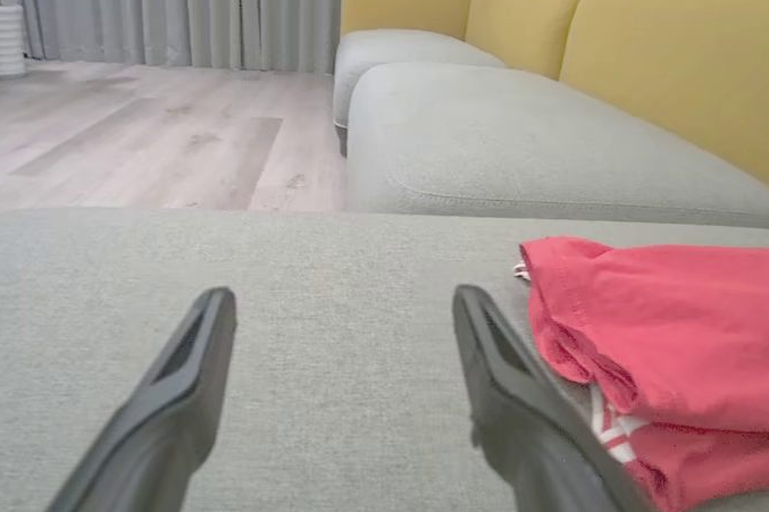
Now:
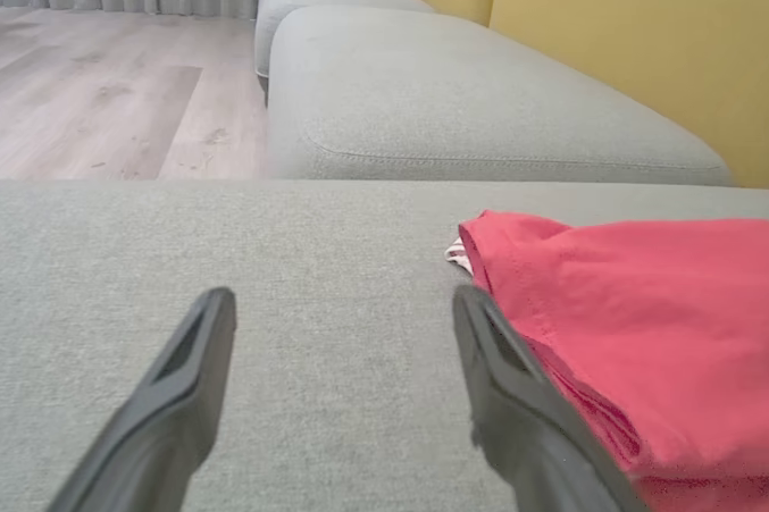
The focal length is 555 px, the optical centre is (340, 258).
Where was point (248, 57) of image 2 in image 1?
[325, 109]
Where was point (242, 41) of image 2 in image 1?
[319, 94]
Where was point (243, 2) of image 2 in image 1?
[320, 58]
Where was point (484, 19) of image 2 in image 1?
[555, 74]
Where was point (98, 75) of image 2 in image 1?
[189, 124]
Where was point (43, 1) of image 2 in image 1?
[140, 58]
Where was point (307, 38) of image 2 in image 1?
[388, 92]
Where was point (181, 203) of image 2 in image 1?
[301, 229]
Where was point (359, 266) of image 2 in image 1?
[455, 280]
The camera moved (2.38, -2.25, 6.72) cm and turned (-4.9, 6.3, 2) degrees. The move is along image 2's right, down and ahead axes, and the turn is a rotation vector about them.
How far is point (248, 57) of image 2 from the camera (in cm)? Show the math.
Same point in image 1: (325, 109)
Lens distortion: small
Corrected for the turn = (325, 109) rotated by (4.9, -6.3, -2) degrees = (256, 57)
Shift in x = 256 - 248 = 8 px, too small to triangulate
Depth ≈ 242.3 cm
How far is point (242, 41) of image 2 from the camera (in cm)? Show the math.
Same point in image 1: (319, 94)
Lens distortion: small
Corrected for the turn = (319, 94) rotated by (4.9, -6.3, -2) degrees = (249, 41)
Shift in x = 249 - 242 = 7 px, too small to triangulate
Depth ≈ 272.2 cm
